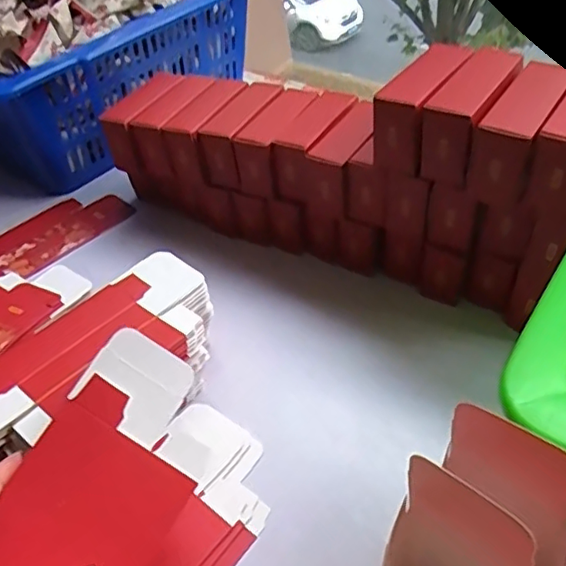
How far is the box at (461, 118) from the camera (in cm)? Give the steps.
Edge pixels: (493, 48), (426, 179)
True size ≈ 9.8 cm
Apparent size = √((493 - 426)² + (179 - 48)²) = 147 px
Focal length ≈ 590 px
Depth = focal length × true size / apparent size = 590 × 9.8 / 147 = 39.3 cm
